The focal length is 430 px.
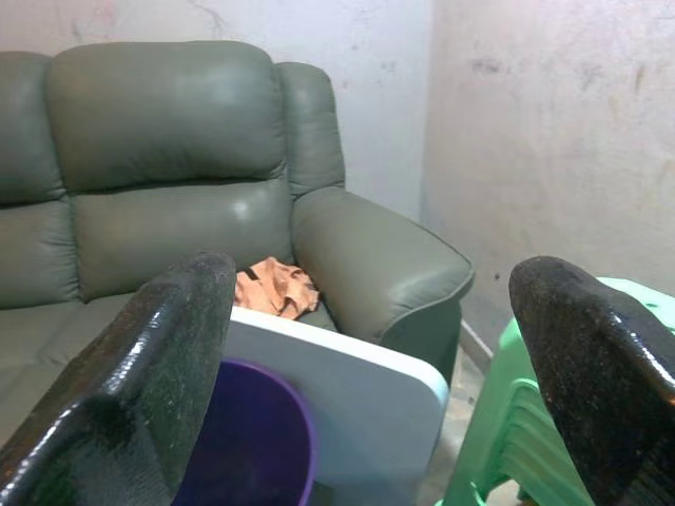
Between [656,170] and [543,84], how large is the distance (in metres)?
0.33

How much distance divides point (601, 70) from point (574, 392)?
3.018 ft

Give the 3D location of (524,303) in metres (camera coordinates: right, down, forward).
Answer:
(0.041, 0.012, 0.094)

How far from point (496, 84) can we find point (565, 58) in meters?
0.23

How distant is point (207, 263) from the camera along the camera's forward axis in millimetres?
88

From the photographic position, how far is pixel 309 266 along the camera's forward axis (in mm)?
988

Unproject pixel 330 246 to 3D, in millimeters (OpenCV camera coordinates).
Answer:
(-14, -2, 929)

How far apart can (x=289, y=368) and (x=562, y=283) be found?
450 mm

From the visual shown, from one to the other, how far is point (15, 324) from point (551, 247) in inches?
46.10

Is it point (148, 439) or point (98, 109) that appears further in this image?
point (98, 109)

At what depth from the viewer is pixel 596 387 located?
0.07m

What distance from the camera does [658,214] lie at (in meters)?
0.72

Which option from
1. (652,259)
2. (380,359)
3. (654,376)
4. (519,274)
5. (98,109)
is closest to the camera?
(654,376)

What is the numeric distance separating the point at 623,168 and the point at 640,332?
867 mm

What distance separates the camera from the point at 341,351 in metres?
0.46

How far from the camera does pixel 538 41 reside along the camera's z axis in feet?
3.07

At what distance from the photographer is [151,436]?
6.2 cm

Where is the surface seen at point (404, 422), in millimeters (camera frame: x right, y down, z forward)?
(71, 185, 450)

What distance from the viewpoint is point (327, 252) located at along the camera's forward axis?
3.036 feet

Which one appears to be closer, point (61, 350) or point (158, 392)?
point (158, 392)

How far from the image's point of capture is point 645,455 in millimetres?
60

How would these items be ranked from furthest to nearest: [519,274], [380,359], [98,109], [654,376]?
1. [98,109]
2. [380,359]
3. [519,274]
4. [654,376]

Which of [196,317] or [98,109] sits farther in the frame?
[98,109]
